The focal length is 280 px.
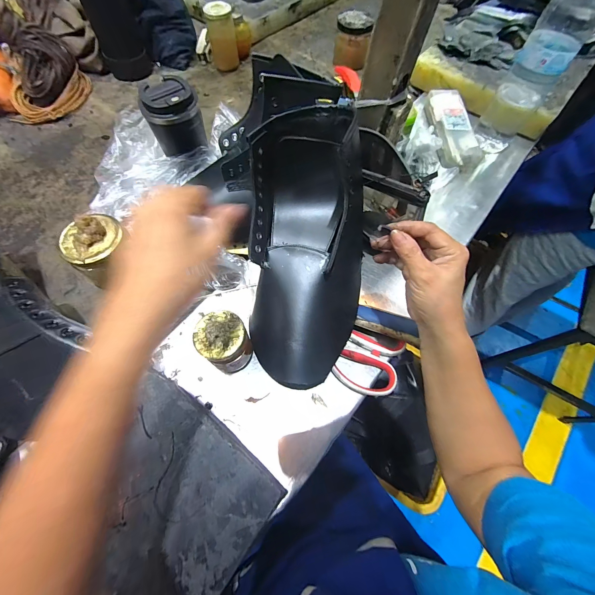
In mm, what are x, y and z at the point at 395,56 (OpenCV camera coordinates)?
(118, -291, 341)

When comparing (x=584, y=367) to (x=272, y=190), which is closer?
(x=272, y=190)

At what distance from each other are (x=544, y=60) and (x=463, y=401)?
1.757ft

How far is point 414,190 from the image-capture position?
335 millimetres

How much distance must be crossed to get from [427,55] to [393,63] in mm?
424

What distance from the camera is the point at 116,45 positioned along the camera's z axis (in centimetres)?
60.9

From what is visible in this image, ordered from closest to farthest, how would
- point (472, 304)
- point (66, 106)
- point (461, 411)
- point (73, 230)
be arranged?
point (461, 411) < point (73, 230) < point (66, 106) < point (472, 304)

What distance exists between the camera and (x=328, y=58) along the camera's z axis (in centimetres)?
68.1

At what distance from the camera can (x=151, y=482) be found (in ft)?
0.975

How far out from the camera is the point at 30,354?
0.300 m

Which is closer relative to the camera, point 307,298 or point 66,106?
point 307,298

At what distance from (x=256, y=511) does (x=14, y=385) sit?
0.277 meters

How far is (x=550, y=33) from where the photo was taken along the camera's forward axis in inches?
17.55

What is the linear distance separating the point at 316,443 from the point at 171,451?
0.165 meters

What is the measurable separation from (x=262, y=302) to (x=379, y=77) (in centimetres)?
32.9

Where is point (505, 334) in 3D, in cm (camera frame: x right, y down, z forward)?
(92.1, 16.2, 125.3)

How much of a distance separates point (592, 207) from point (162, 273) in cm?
73.9

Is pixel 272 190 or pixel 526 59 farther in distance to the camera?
pixel 526 59

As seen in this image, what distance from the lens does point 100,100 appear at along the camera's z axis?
24.52 inches

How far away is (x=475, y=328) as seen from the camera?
0.890 m

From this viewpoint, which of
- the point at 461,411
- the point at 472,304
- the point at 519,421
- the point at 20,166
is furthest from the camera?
the point at 519,421

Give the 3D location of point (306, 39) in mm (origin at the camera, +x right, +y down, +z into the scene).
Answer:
(21, -644, 706)

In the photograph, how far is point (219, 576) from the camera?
27.4cm
